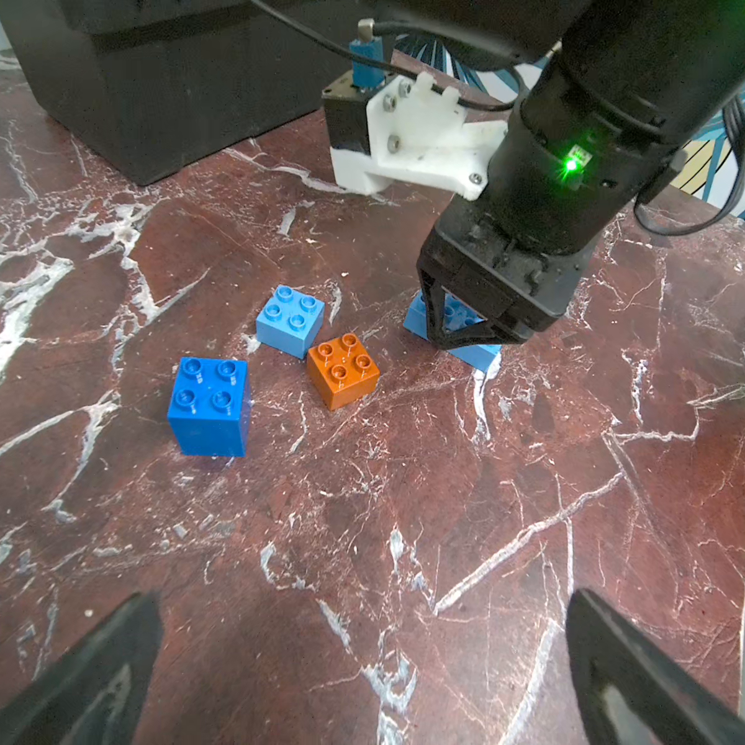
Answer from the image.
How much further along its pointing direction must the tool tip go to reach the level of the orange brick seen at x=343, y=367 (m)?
Approximately 0.150 metres.

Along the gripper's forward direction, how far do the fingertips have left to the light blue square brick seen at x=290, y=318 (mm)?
Approximately 175 millimetres.

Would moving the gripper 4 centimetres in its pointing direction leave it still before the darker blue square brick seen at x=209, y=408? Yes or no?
Yes.

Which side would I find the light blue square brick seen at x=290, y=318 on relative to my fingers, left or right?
Left.

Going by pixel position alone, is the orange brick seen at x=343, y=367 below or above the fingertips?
Above.

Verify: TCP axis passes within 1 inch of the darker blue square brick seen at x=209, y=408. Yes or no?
No.

